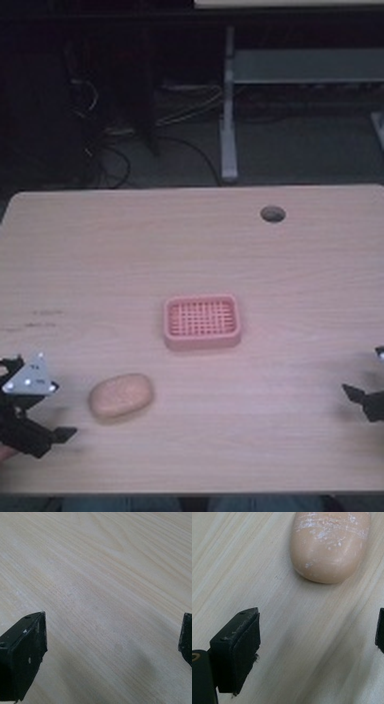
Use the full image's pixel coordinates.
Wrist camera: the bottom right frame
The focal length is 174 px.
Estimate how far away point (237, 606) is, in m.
0.140
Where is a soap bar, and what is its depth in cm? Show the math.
Location: (330, 546)
Edges: (290, 548), (365, 548)
Span in pixels = 365 - 290 = 75 px
True span: about 5.4 cm
Distance = focal length * true span / span in pixels = 174 * 5.4 / 75 = 12.5 cm
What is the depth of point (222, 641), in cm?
6.5
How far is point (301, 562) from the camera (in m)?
0.123
